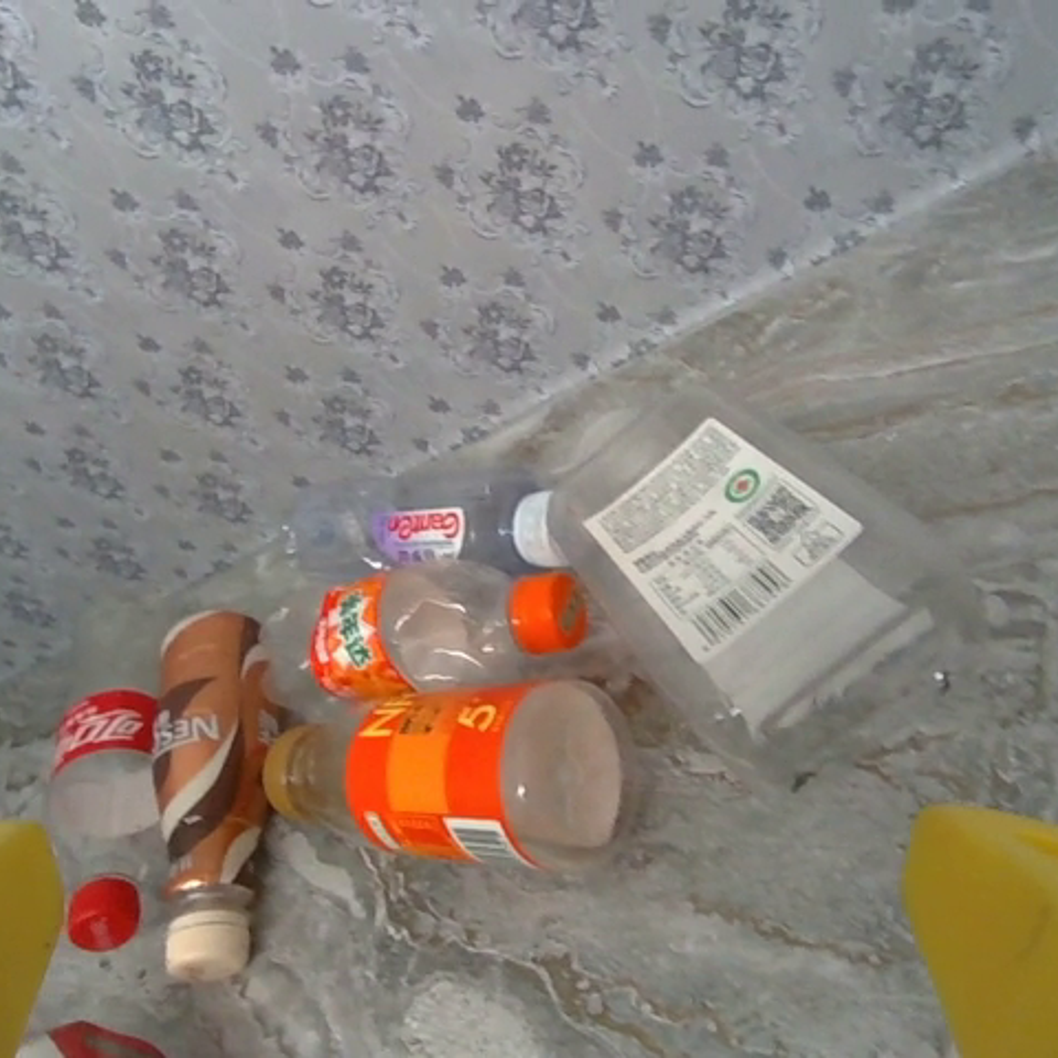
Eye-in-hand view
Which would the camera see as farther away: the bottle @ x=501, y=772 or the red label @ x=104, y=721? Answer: Looks like the red label.
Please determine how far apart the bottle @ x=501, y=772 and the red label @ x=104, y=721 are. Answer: I get 0.277 meters.
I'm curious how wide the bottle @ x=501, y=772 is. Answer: It measures about 0.053 meters.
